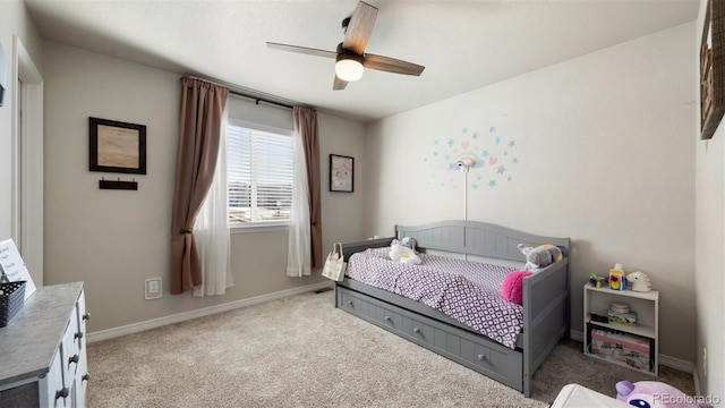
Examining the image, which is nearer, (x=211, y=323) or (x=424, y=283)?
(x=424, y=283)

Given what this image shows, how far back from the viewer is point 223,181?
311 cm

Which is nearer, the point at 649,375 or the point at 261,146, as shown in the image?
the point at 649,375

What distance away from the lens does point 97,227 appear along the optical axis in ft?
8.30

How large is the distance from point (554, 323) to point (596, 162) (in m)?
1.36

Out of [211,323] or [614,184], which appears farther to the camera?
[211,323]

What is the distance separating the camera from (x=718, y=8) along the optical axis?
103 centimetres

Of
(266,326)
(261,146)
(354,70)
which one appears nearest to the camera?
(354,70)

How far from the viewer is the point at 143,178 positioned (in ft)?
8.95

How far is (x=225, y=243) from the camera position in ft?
10.2

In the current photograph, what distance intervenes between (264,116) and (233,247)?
5.18 ft

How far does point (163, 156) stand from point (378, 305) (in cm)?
251

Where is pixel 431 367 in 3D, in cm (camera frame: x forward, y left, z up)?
(213, -50, -119)

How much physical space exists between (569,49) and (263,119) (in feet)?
10.1

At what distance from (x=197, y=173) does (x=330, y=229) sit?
72.3 inches

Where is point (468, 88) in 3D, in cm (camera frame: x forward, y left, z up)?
(320, -115, 125)

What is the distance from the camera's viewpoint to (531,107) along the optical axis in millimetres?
2803

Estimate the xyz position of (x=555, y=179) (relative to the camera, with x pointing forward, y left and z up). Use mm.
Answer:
(2662, -1749, 220)

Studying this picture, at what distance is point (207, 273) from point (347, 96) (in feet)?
8.09

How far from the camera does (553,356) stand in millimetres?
2277

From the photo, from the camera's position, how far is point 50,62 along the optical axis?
7.64ft

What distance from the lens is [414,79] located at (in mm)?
2982

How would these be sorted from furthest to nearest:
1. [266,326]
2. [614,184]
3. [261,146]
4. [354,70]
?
[261,146], [266,326], [614,184], [354,70]
